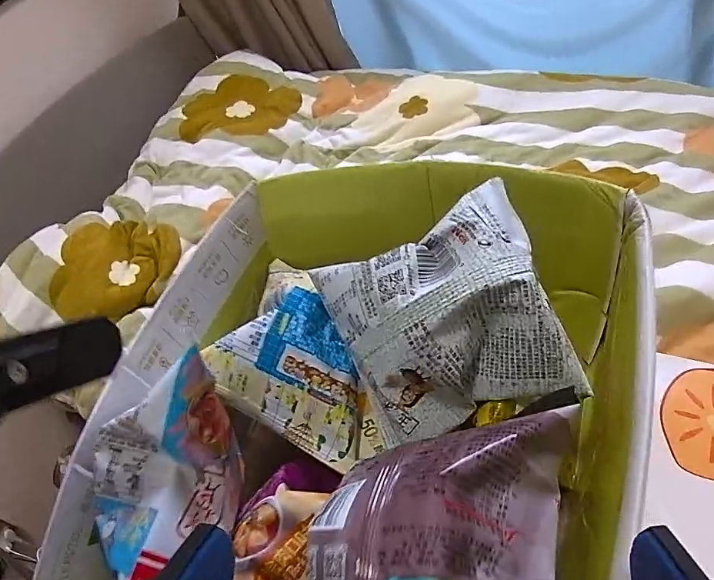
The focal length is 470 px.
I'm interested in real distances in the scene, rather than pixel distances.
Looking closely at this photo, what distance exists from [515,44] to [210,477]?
1420mm

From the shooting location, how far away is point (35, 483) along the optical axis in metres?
0.965

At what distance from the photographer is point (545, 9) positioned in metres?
1.103

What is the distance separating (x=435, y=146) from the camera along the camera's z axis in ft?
2.944

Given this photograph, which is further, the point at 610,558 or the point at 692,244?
the point at 692,244

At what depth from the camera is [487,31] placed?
123.1 cm

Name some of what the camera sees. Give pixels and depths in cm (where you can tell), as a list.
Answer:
- grey-print bag (458,326): 19.6 cm
- green box (619,365)

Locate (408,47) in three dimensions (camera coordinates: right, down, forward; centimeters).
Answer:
(13.3, -79.0, 137.5)

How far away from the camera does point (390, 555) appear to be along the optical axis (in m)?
0.126

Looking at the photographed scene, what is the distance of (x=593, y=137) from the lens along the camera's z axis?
2.588 feet

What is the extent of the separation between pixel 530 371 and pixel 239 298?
0.678 feet

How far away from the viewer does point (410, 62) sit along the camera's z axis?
1413mm

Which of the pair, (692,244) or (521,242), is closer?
(521,242)

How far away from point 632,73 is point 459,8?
0.527m

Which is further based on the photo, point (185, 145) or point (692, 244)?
point (185, 145)

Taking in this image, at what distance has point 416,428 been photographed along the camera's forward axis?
214mm

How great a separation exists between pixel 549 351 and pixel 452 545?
98 millimetres

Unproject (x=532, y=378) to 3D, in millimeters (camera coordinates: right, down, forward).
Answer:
(76, 37, 194)
